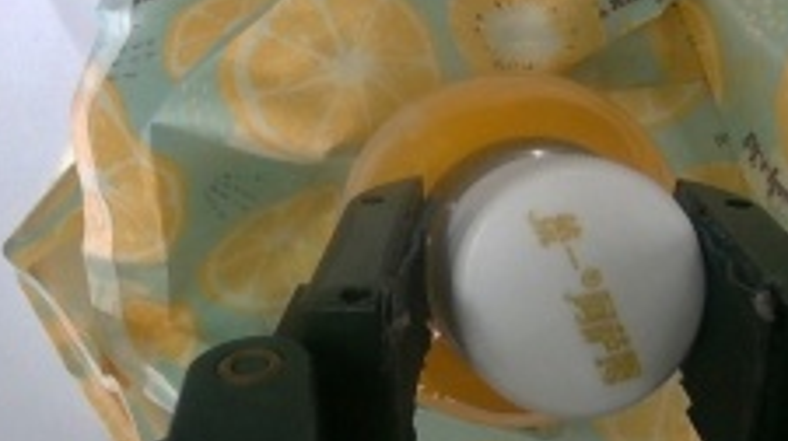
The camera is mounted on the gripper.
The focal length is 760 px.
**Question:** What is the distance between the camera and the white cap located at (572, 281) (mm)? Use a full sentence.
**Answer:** Along the camera's viewing axis, the white cap located at (572, 281) is 89 millimetres out.

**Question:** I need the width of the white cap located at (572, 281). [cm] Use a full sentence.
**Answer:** The white cap located at (572, 281) is roughly 3.2 centimetres across.

